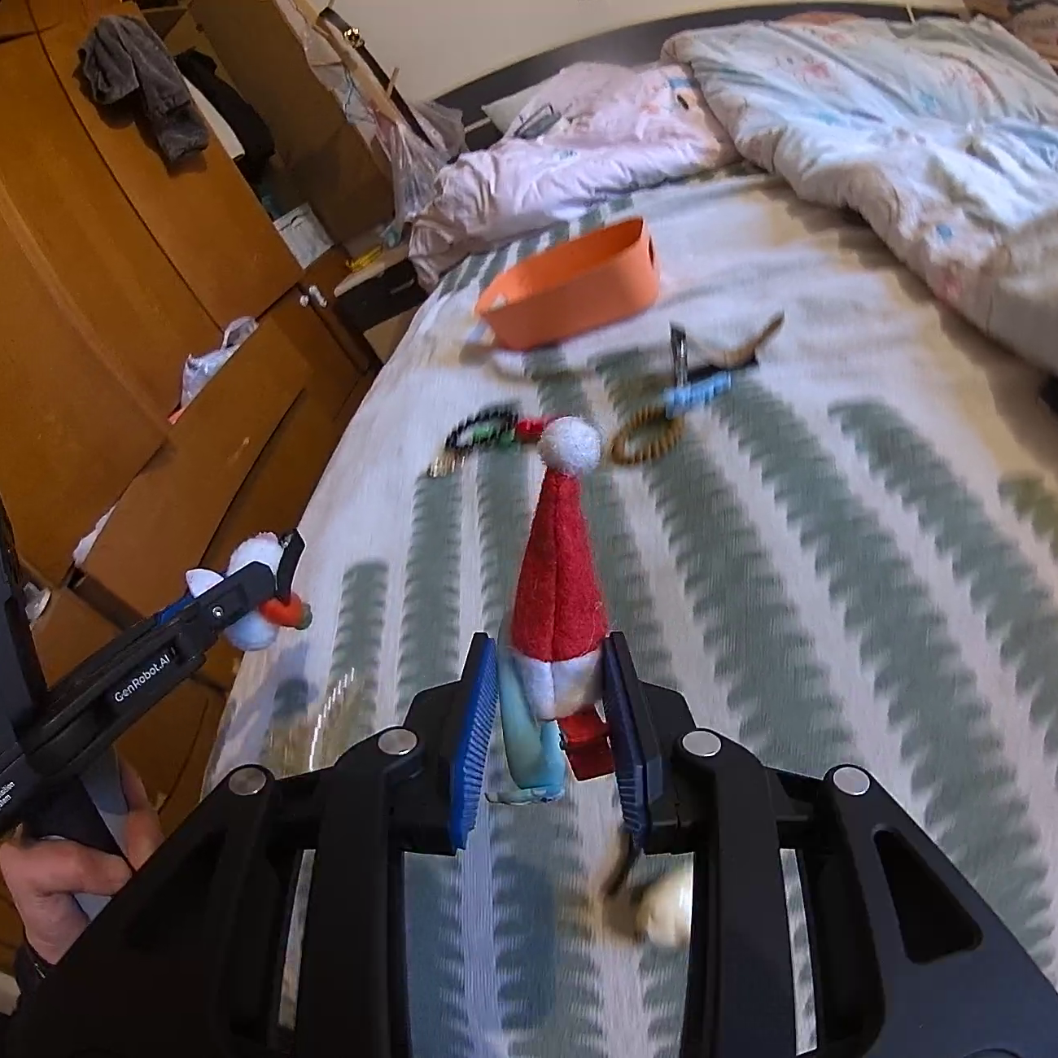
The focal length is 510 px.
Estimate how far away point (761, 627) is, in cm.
21.5
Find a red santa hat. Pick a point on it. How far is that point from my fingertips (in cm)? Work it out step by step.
Where the fingertips would meet: pixel (550, 661), depth ≈ 12.9 cm
Red santa hat: pixel (557, 626), depth ≈ 10.7 cm
Ahead = object depth − fingertip depth = 10.7 − 12.9 = -2.2 cm
Right of the fingertips ≈ 0.1 cm
Down from the fingertips ≈ -1.4 cm
Distance = √(ahead² + right² + down²) = √((-2.2)² + 0.1² + (-1.4)²) = 2.6 cm
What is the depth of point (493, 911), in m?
0.18
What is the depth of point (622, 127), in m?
0.80
